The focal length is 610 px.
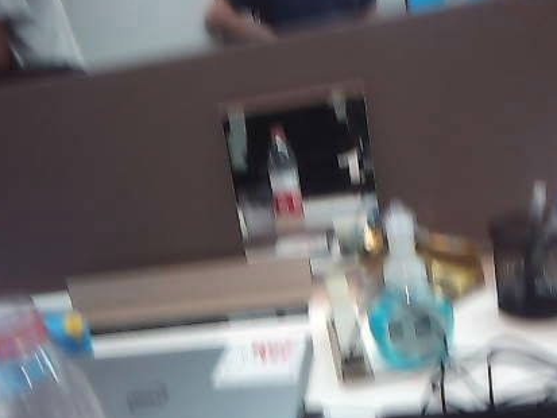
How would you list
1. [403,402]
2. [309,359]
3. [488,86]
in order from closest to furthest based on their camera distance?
[403,402] < [309,359] < [488,86]

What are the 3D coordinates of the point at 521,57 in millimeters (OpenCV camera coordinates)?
(303, -189, 783)

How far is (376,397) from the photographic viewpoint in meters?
0.595

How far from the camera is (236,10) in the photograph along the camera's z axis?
8.339ft

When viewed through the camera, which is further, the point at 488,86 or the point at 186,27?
the point at 186,27

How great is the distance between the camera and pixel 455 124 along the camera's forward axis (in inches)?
32.15

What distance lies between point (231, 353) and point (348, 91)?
1.236ft

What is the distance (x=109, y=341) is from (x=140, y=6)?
199.4cm

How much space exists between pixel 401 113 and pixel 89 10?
2.054m

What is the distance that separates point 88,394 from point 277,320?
0.480 m

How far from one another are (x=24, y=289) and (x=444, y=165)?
682 millimetres

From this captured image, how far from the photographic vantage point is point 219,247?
914mm

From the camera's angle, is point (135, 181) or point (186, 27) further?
point (186, 27)

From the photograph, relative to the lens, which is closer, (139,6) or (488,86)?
(488,86)

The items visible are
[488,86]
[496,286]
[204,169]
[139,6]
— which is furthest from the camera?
[139,6]

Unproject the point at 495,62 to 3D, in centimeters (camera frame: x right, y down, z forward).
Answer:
(27.3, -18.4, 78.8)

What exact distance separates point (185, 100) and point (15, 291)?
438mm

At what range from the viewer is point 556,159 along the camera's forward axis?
0.818m

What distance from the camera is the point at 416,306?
0.618 m

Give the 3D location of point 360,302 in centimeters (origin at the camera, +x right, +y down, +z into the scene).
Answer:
(9.7, 11.0, 71.6)

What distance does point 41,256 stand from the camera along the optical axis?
0.970 metres

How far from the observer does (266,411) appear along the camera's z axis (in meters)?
0.564

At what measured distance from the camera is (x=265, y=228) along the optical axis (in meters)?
0.892
